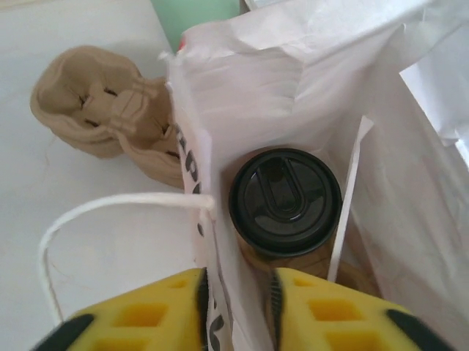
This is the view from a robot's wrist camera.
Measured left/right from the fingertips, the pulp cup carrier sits 13.3 cm to the left.
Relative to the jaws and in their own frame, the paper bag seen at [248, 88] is 0.5 cm to the right, 4.9 cm up and 7.6 cm forward.
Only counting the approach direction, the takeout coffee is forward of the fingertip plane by 11.9 cm.
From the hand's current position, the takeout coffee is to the right.
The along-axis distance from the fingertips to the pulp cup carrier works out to 22.5 cm.
